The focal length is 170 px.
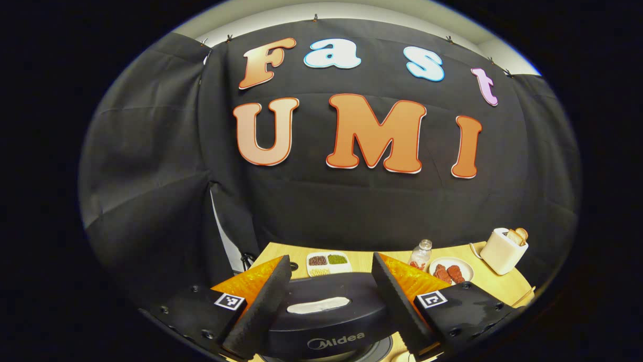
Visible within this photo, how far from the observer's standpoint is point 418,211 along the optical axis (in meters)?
0.613

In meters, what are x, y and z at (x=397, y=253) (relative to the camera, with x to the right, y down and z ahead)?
(0.329, 0.356, 0.621)

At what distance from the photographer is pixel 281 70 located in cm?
56.5

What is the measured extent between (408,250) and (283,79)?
1039mm

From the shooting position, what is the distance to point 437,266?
454 millimetres

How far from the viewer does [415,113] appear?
0.519 meters

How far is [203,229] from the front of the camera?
27.76 inches

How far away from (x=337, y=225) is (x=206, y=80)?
113.0 cm

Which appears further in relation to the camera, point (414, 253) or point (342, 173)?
point (342, 173)

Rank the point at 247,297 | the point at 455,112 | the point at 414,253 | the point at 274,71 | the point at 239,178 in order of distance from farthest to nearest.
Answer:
the point at 239,178, the point at 274,71, the point at 455,112, the point at 414,253, the point at 247,297

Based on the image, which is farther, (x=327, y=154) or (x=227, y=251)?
(x=227, y=251)

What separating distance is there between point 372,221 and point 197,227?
858 millimetres

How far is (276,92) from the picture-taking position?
59.4 centimetres

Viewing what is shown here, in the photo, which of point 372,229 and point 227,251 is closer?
point 372,229

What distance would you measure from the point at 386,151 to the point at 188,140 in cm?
90.6

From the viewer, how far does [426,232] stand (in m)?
0.627

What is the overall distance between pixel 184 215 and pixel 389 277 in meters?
0.854

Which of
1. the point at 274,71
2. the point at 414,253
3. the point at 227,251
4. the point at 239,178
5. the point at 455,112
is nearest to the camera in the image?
the point at 414,253

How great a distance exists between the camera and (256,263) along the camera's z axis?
1.822 ft

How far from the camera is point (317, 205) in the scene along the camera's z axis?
2.272 feet

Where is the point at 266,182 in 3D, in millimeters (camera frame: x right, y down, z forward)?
(-247, 8, 725)

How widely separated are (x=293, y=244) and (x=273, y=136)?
589mm

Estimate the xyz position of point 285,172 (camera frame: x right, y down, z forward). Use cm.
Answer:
(-14.7, -4.1, 68.5)
